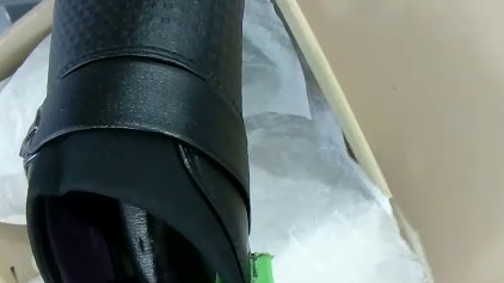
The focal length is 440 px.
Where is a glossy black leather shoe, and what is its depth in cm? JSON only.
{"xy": [136, 143], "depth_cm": 10.4}
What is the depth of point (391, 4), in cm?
33.6
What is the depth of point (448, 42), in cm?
33.7
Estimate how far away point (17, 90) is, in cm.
28.8
